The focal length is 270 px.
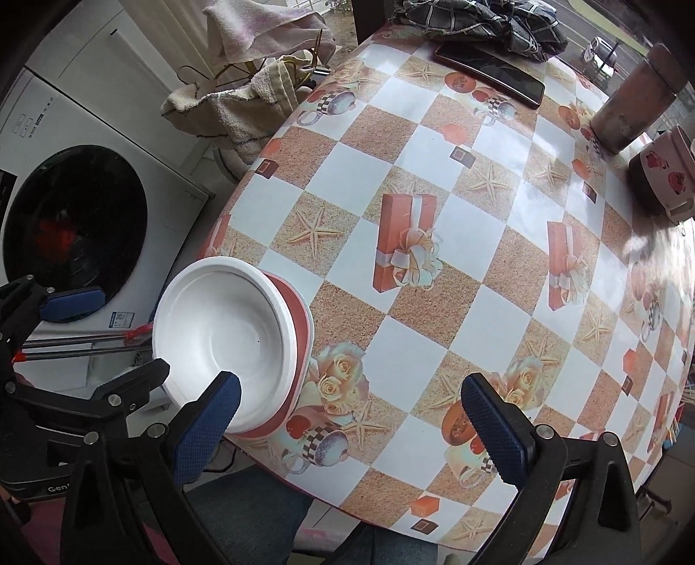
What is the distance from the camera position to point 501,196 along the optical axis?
211 millimetres

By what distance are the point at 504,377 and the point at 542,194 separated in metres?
0.184

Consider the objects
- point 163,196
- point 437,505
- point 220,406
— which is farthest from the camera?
point 163,196

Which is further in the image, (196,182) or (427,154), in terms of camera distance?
(196,182)

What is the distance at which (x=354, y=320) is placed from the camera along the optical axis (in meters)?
0.218

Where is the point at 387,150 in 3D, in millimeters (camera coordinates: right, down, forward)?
(36, -138, 227)

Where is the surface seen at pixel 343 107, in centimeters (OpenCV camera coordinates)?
(-0.6, -19.8, 23.2)

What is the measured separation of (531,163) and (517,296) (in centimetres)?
14.8

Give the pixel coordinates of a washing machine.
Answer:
[73, 217]

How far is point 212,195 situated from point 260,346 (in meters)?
0.828

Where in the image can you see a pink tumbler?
(629, 108)

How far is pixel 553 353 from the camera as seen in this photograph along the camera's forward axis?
0.193 m

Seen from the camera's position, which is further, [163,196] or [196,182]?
[196,182]

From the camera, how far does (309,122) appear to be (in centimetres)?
23.3

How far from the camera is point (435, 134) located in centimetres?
22.3

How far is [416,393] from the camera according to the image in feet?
0.676

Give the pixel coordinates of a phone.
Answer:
[491,73]

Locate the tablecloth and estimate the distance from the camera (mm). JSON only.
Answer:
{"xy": [434, 243], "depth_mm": 216}

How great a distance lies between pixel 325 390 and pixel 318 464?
0.075 metres

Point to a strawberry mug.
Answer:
(664,173)

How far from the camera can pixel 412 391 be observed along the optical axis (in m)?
0.207

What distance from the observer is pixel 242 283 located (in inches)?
7.03
